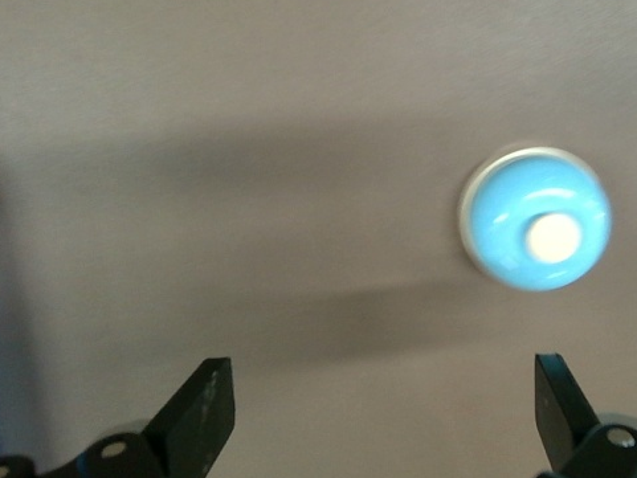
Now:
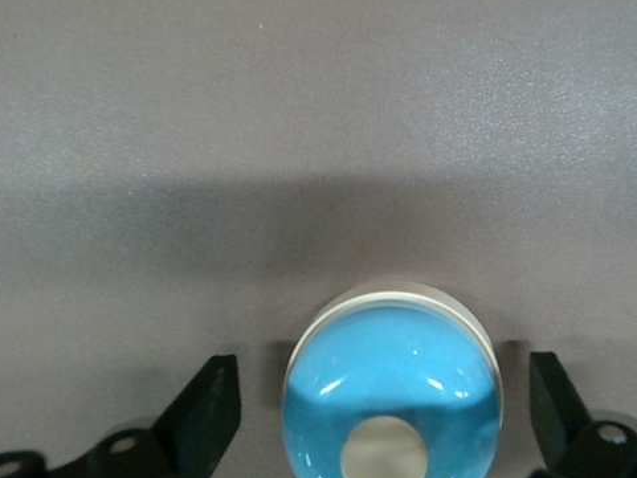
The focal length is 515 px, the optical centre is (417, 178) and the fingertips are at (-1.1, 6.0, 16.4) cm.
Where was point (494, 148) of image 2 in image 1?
[586, 50]
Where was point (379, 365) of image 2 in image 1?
[538, 190]
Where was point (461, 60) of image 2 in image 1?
out of view
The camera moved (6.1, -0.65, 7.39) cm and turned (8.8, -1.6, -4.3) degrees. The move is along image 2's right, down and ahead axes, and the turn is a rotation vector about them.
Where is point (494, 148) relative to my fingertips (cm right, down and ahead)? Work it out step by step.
Match in image 1: (586, 50)
Lens distortion: small
Without the rotation = (586, 50) rotated by (-8.8, 1.6, 4.3) degrees = (604, 144)
Parallax in x = 604 − 494 = 110 px
Pixels from centre = 604 − 417 = 187 px
Depth = (focal length × move right − pixels from centre × move ahead) ÷ parallax = (515 × 6.1 − 187 × 7.39) ÷ 110 = (3141.5 − 1381.93) ÷ 110 = 1759.57 ÷ 110 = 16.0 cm
Right of the camera = (x − centre x) × depth ÷ focal length = (494 − 417) × 16.0 ÷ 515 = 2.4 cm
Down from the camera = (y − centre y) × depth ÷ focal length = (148 − 178) × 16.0 ÷ 515 = -0.9 cm
Offset = (right, down, depth) − fingertips = (2.4, -0.9, 16.0) − (-1.1, 6.0, 16.4) = (3.5, -6.9, -0.4) cm
If I closed now, would that point be between the fingertips? no
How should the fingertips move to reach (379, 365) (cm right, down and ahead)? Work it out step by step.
Match in image 1: (538, 190)
Lens distortion: small
Without the rotation = (538, 190) rotated by (-8.8, 1.6, 4.3) degrees = (551, 280)
Parallax in x = 551 − 379 = 172 px
Pixels from centre = 551 − 417 = 134 px
Depth = (focal length × move right − pixels from centre × move ahead) ÷ parallax = (515 × 6.1 − 134 × 7.39) ÷ 172 = (3141.5 − 990.26) ÷ 172 = 2151.24 ÷ 172 = 12.5 cm
Right of the camera = (x − centre x) × depth ÷ focal length = (379 − 417) × 12.5 ÷ 515 = -0.9 cm
Down from the camera = (y − centre y) × depth ÷ focal length = (365 − 178) × 12.5 ÷ 515 = 4.5 cm
Offset = (right, down, depth) − fingertips = (-0.9, 4.5, 12.5) − (-1.1, 6.0, 16.4) = (0.2, -1.5, -3.9) cm
If I closed now, would that point be between the fingertips? no
